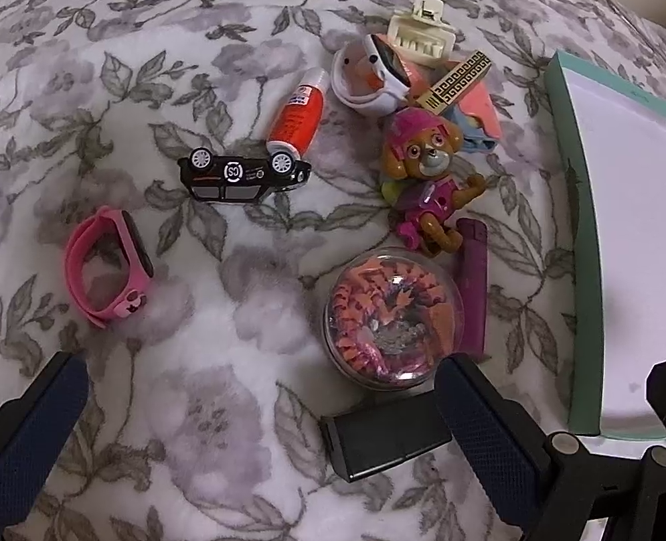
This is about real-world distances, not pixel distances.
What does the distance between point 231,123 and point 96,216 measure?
0.351 feet

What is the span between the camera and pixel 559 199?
264 millimetres

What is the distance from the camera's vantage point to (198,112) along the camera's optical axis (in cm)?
25.4

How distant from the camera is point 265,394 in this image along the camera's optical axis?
20.3cm

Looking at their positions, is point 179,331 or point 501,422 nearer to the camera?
point 501,422

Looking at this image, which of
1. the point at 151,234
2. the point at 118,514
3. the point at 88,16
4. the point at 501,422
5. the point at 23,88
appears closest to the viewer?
the point at 501,422

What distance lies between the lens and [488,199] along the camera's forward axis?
25.5 cm

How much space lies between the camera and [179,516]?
175 millimetres

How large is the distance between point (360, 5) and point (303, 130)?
17.0 cm

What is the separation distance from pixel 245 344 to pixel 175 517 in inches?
4.03

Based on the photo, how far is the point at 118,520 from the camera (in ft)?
0.55

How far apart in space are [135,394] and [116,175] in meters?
0.14

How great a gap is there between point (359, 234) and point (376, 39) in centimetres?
12.4

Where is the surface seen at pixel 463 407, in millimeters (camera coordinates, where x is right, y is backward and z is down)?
(35, -101, 36)

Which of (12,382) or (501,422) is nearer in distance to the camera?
(501,422)

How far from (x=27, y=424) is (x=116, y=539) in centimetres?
15.7

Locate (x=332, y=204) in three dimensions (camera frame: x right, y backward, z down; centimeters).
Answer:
(0.0, -24.2, -3.9)

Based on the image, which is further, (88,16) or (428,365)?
(88,16)

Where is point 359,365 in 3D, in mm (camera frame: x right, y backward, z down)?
(14, -195, 46)

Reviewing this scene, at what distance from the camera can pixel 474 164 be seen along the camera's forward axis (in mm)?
264

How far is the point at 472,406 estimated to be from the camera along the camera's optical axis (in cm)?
9.6

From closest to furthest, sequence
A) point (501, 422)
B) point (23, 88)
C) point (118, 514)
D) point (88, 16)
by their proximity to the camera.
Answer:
point (501, 422) < point (118, 514) < point (23, 88) < point (88, 16)

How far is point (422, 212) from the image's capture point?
0.704ft
